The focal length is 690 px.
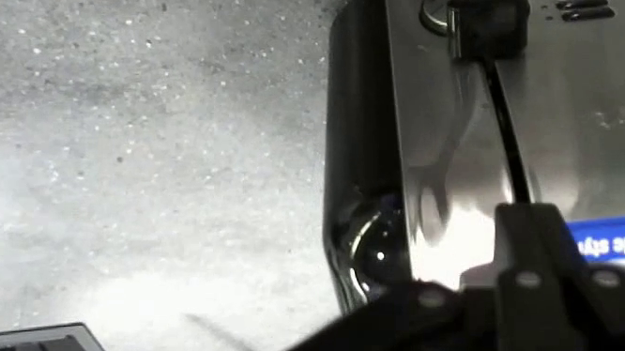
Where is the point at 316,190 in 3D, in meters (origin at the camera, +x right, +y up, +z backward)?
(0.004, -0.010, -0.454)

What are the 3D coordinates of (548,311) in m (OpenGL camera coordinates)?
(0.039, -0.023, -0.111)

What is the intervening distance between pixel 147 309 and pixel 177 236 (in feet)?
0.31

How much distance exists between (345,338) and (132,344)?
51.2 cm

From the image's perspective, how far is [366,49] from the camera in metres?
0.30

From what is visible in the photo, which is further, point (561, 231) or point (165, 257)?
point (165, 257)

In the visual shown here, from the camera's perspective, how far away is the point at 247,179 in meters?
0.45

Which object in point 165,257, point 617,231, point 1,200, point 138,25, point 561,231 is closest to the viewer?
point 561,231

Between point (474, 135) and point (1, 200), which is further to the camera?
point (1, 200)

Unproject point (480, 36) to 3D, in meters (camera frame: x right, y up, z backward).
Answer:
(0.069, 0.057, -0.277)

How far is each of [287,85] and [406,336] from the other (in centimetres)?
30.2

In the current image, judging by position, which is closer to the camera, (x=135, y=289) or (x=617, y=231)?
(x=617, y=231)

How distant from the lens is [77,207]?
47.4 cm

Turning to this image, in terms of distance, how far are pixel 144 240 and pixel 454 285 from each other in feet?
1.02

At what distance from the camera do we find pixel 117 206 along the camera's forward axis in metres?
0.47

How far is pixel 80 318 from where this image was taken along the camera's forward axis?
0.56m

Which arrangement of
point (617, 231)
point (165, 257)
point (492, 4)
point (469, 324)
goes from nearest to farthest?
point (469, 324)
point (617, 231)
point (492, 4)
point (165, 257)

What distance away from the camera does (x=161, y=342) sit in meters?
0.58

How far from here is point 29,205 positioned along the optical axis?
472 millimetres

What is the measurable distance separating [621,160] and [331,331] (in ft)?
0.55

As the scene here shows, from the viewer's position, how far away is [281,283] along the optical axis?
1.722 ft

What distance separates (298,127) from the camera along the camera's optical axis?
41.8cm

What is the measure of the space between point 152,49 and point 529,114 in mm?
217
